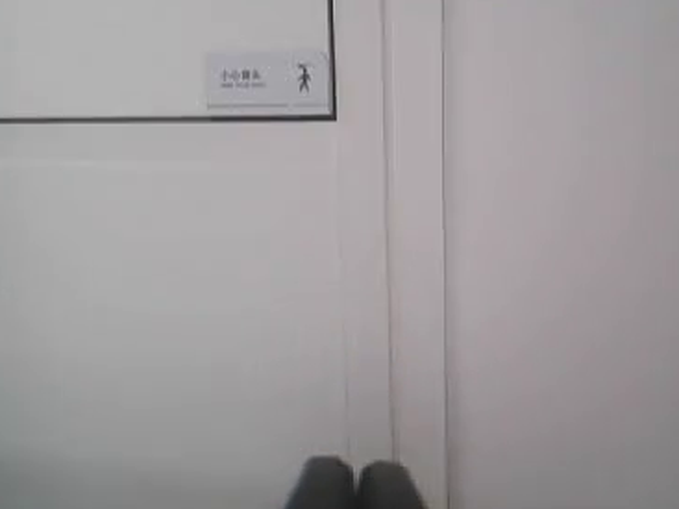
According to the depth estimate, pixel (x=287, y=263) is 107.7 centimeters from the camera.
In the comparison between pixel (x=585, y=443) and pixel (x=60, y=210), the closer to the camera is pixel (x=585, y=443).
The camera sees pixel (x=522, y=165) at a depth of 96.0 centimeters.
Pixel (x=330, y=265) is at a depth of 105.8 centimeters.
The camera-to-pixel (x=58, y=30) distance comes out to 113.0 centimeters.
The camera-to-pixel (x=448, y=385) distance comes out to 103.1 centimeters.
